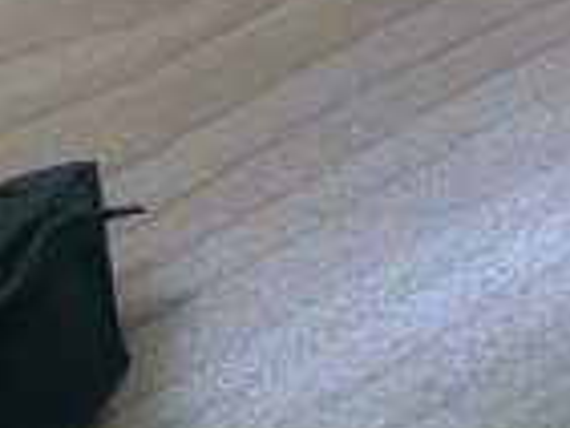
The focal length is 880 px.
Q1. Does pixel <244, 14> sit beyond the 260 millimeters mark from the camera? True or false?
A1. False

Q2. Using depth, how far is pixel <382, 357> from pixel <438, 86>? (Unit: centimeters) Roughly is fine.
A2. 4 centimeters

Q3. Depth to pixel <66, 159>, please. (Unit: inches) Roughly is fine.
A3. 5 inches

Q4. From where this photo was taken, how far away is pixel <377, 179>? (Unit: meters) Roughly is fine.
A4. 0.11 meters

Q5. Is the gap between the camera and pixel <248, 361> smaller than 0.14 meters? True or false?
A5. True

